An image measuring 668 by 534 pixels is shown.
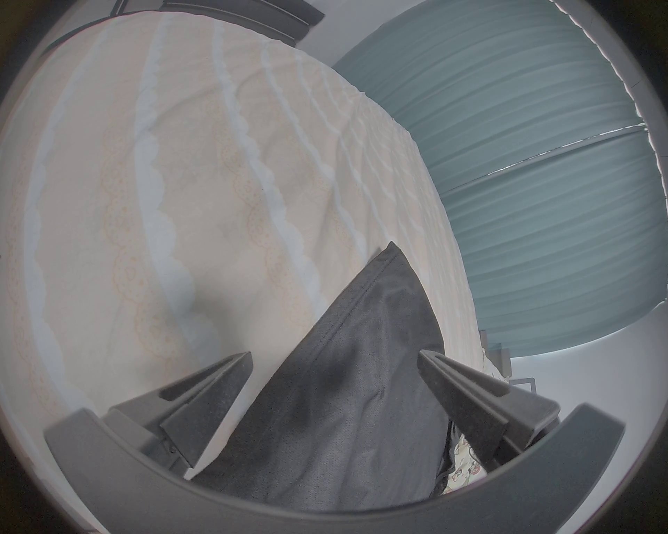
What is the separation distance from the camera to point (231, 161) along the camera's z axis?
0.106 m

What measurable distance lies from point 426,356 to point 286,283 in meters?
0.094

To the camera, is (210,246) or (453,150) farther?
(453,150)

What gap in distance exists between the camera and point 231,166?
0.105 metres

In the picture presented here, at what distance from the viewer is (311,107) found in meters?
0.206

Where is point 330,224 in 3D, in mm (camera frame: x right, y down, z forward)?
(-3, -39, 160)

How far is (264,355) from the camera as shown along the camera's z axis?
3.75 inches

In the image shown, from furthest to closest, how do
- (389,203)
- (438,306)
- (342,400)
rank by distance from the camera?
(438,306) > (389,203) > (342,400)

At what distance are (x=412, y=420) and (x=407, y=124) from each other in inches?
68.70

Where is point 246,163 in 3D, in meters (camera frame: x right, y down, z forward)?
(-0.064, -0.077, 0.115)

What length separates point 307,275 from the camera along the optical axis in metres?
0.128

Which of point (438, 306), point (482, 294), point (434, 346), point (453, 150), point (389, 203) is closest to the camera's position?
point (434, 346)

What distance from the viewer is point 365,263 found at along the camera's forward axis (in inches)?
7.09

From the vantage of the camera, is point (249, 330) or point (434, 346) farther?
point (434, 346)

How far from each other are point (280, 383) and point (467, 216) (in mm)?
1553

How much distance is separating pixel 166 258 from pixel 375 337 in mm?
159

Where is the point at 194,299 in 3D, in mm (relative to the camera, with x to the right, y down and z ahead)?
(-70, 16, 76)

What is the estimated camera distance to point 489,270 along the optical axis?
1.161 m

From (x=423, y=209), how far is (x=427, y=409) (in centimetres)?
47.2

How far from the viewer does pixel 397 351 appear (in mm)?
170

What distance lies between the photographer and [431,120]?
103.5 centimetres

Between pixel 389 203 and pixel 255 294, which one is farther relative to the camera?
pixel 389 203
